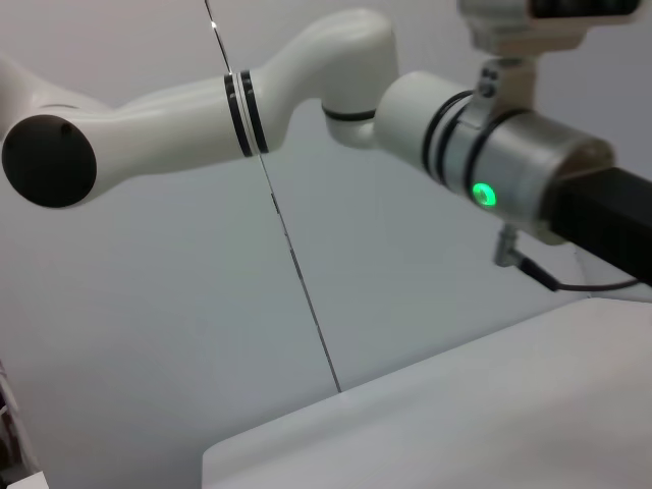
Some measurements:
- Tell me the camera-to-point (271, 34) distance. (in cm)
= 85.2
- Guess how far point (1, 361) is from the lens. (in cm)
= 79.2
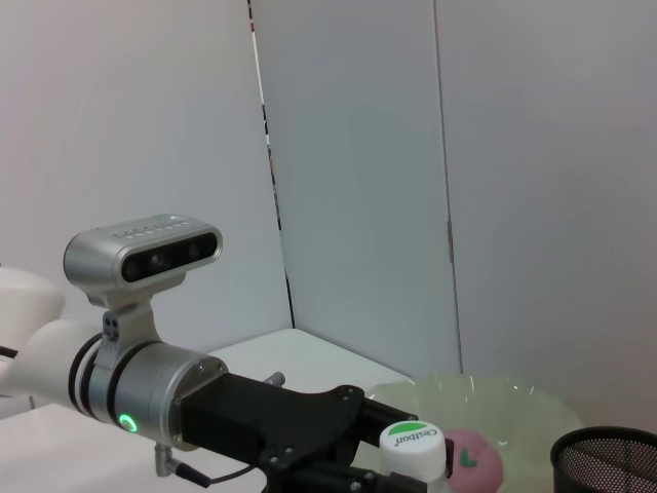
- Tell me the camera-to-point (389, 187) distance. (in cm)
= 74.3
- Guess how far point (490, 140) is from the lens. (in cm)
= 59.2
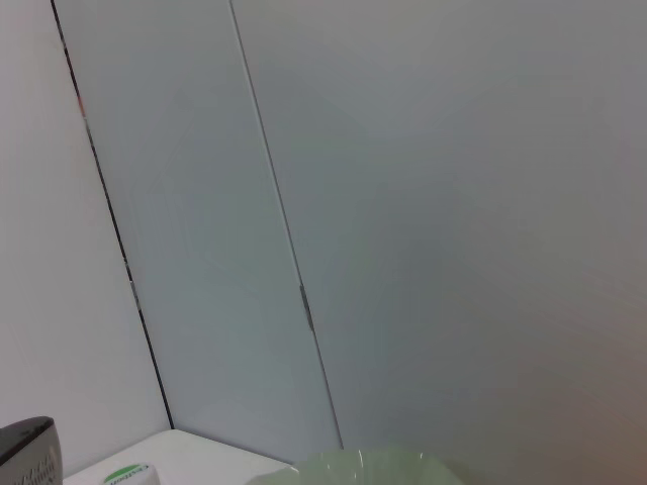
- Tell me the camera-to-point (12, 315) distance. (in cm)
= 80.8
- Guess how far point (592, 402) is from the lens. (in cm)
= 40.4
